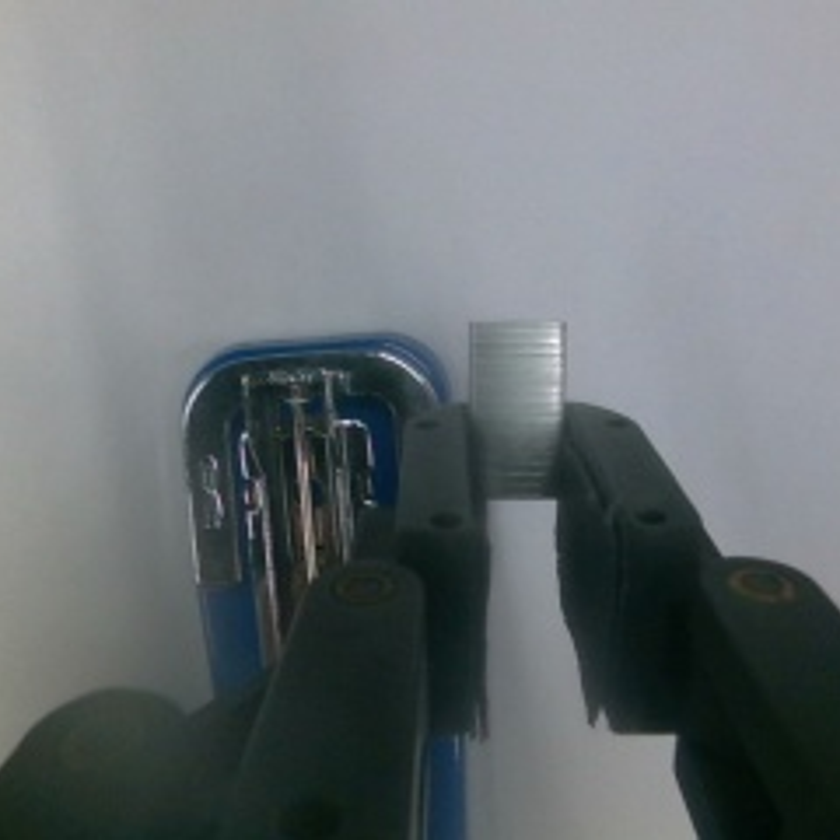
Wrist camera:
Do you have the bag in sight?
no

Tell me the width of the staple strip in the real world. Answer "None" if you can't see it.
1.3 centimetres

